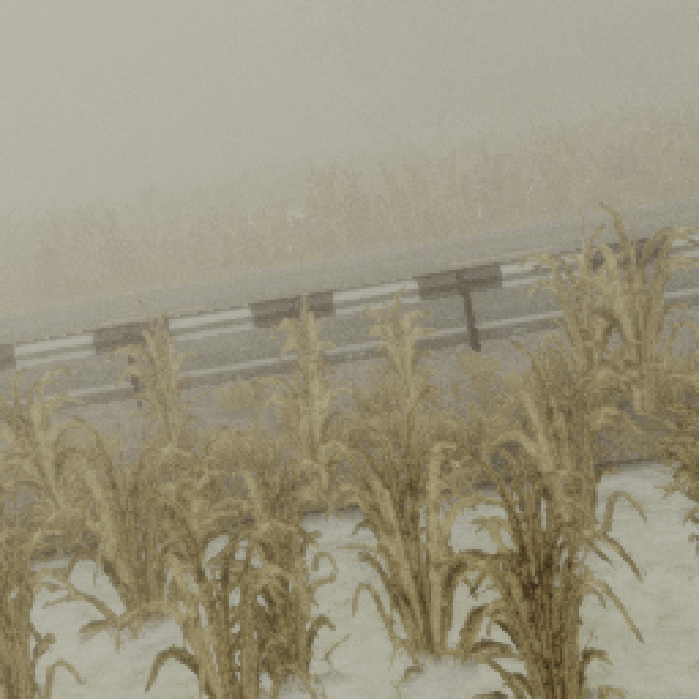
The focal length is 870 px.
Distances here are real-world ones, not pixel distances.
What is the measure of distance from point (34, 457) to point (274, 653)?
2616 mm

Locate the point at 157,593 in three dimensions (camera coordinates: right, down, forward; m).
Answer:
(-1.40, 1.65, 6.53)

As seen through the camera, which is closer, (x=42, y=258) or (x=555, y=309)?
(x=555, y=309)

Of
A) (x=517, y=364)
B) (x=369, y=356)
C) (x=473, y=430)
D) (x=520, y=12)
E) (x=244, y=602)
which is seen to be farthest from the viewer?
(x=520, y=12)

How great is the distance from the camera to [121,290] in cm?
1834

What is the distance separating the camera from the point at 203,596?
4893mm

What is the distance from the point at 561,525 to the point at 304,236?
18.3m

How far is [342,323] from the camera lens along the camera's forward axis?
1231 centimetres

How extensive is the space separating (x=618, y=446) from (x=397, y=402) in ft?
6.42

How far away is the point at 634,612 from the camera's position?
7.15 m

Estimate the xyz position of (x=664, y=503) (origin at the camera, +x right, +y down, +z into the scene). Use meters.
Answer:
(2.39, 1.09, 7.89)

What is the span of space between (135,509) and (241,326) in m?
4.67

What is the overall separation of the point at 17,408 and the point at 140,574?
5.00 feet

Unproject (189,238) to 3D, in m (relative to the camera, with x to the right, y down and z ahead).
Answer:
(-4.07, -2.83, 21.70)

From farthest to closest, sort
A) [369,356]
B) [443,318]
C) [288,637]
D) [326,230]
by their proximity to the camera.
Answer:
[326,230]
[443,318]
[369,356]
[288,637]

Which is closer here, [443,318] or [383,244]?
[443,318]

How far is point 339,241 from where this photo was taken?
20.4m

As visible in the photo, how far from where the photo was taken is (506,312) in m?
11.8

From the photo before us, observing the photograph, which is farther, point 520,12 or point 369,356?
point 520,12

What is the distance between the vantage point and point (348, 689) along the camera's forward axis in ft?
21.7

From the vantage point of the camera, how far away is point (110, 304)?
16386 mm
